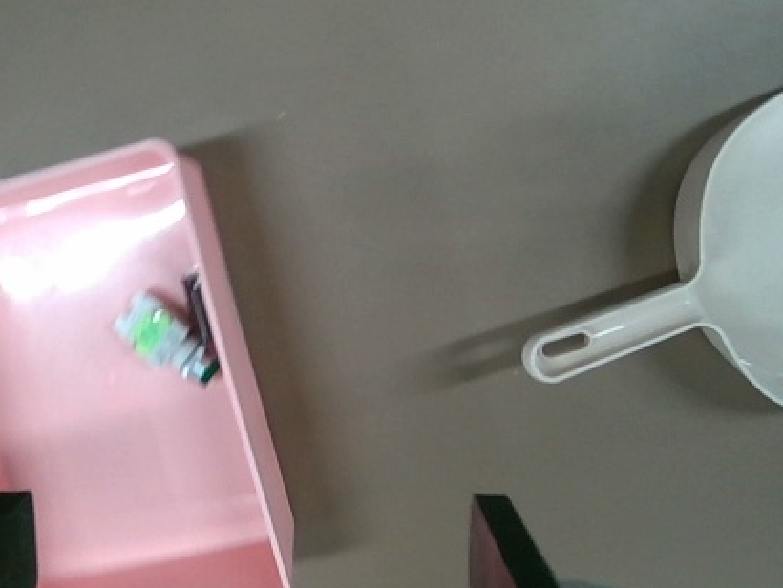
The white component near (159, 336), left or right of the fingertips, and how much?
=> 9.8 cm left.
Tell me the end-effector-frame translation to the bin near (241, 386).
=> 3.0 cm left, 5.5 cm down and 33.6 cm forward.
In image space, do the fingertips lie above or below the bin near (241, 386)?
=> Below.
